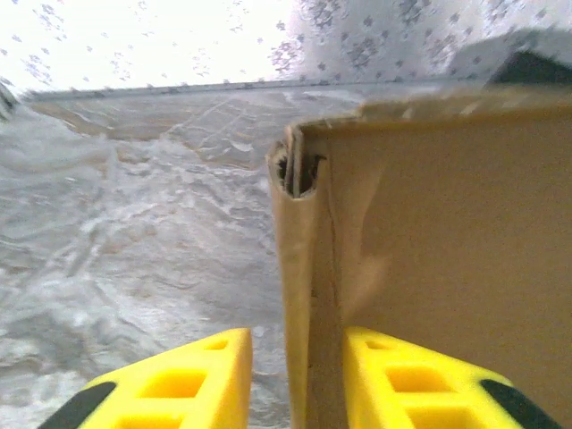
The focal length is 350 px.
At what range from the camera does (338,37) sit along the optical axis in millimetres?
477

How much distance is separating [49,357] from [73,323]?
0.034 meters

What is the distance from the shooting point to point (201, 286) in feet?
1.173

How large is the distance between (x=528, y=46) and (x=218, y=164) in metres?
0.473

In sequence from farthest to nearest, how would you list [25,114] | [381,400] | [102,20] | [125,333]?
[25,114] > [102,20] > [125,333] > [381,400]

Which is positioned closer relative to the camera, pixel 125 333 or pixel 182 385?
pixel 182 385

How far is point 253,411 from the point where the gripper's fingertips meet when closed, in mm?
247

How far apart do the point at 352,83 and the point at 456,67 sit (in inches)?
6.24

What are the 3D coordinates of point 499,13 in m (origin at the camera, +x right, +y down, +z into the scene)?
(0.276, -0.266, 0.459)

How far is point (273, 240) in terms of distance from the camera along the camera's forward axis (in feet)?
1.254

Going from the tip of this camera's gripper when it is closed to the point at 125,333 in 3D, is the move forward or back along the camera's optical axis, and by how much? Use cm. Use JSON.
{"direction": "forward", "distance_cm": 24.1}

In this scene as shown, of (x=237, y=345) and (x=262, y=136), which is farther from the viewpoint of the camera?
(x=262, y=136)

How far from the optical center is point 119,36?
0.460 metres

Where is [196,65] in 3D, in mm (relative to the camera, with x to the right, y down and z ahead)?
(-135, -215, 502)

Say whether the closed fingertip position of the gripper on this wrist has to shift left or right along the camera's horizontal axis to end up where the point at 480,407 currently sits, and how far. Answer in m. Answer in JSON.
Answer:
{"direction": "right", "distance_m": 0.029}

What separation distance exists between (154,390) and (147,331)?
0.300 metres

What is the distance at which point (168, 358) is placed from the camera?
2.84 inches

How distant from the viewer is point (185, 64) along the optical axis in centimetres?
49.9

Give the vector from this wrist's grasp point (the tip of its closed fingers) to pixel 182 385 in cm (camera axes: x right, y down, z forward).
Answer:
(-2.4, 0.1, -2.0)

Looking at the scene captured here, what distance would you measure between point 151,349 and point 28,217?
0.230 meters

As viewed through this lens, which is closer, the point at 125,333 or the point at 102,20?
the point at 125,333

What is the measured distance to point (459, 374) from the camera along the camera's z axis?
0.210ft

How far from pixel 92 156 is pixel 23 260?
15.0 centimetres

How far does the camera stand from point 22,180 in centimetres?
43.4

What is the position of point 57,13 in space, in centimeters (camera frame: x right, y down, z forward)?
(-29.0, -25.1, 43.2)

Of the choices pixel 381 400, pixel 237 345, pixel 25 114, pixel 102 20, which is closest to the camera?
pixel 381 400

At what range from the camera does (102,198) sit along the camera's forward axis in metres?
0.417
